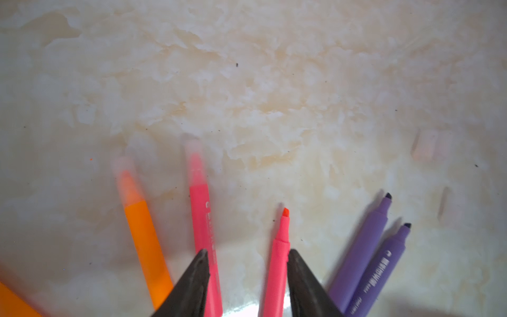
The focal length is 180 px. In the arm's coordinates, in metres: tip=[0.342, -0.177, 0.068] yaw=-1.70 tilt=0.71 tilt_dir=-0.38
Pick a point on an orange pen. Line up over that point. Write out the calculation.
Orange pen: pixel (142, 233)
Going straight down, the gripper lands at: (230, 238)
Gap right in the picture: about -0.066 m
Gap up in the picture: about 0.009 m
Picture right, in the arm's axes = (cos(yaw), sin(yaw)) = (cos(-1.70), sin(-1.70)) = (-0.129, -0.992)
Picture up, in the arm's axes = (-sin(yaw), cos(yaw)) = (0.992, -0.129)
Move = gap right * picture right + gap up * picture up = -0.066 * (-0.129, -0.992) + 0.009 * (0.992, -0.129) = (0.017, 0.064) m
Goal = tip + move = (0.342, -0.177) + (0.017, 0.064) = (0.359, -0.113) m
Length of the move = sqrt(0.017^2 + 0.064^2) = 0.066 m
Lined up already (within 0.02 m)? 0.066 >= 0.02, so no
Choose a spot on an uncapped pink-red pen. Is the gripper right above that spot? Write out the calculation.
Uncapped pink-red pen: pixel (280, 261)
Going straight down, the gripper lands at: (230, 238)
Gap right in the picture: about 0.040 m
Gap up in the picture: about -0.016 m
Picture right, in the arm's axes = (cos(yaw), sin(yaw)) = (cos(-1.70), sin(-1.70)) = (-0.129, -0.992)
Picture up, in the arm's axes = (-sin(yaw), cos(yaw)) = (0.992, -0.129)
Move = gap right * picture right + gap up * picture up = 0.040 * (-0.129, -0.992) + (-0.016) * (0.992, -0.129) = (-0.021, -0.038) m
Goal = tip + move = (0.342, -0.177) + (-0.021, -0.038) = (0.321, -0.215) m
Length of the move = sqrt((-0.021)^2 + (-0.038)^2) = 0.043 m
Lined up (within 0.02 m)? 0.043 >= 0.02, so no
